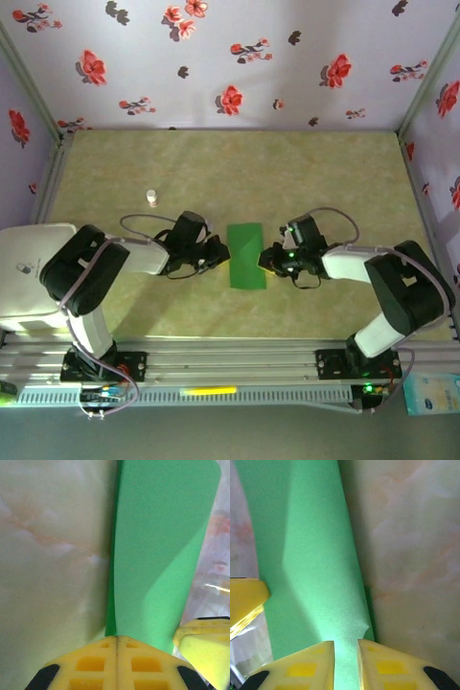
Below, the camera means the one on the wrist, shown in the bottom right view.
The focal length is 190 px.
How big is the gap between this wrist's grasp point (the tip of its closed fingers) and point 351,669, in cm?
2.0

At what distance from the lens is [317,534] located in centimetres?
9.5

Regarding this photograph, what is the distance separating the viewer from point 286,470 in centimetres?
9.8

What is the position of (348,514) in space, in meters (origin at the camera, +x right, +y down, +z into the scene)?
(0.001, -0.027, 0.083)

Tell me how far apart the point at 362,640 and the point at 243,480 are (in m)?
0.138

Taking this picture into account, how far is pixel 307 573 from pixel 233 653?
382 millimetres

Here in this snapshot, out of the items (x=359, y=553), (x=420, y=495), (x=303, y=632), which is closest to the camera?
(x=420, y=495)

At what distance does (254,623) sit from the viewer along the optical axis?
224 millimetres

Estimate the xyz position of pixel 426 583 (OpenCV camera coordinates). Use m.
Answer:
(0.029, 0.003, 0.068)

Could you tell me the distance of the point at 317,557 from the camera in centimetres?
9.9

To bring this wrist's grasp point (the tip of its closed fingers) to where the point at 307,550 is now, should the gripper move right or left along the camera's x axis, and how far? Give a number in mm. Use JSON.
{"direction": "left", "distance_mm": 21}

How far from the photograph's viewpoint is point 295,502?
0.326ft

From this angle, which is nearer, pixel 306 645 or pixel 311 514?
pixel 311 514

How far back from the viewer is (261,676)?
0.060m

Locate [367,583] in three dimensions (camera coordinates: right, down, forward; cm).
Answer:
(1.0, 0.4, 8.7)

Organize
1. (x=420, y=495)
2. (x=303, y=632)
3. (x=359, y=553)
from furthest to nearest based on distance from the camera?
(x=303, y=632), (x=359, y=553), (x=420, y=495)

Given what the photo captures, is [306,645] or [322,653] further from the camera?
[306,645]

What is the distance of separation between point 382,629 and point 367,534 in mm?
44

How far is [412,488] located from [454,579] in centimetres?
3.3

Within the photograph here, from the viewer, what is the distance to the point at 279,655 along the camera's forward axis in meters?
0.159

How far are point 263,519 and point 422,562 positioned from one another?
108 millimetres

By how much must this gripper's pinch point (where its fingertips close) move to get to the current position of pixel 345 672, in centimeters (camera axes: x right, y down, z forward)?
(0.0, 2.0, 1.5)

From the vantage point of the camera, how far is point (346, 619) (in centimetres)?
9.6

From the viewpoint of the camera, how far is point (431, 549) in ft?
0.208

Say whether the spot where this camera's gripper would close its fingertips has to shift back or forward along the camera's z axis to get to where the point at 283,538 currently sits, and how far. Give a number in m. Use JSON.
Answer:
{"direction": "forward", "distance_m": 0.023}
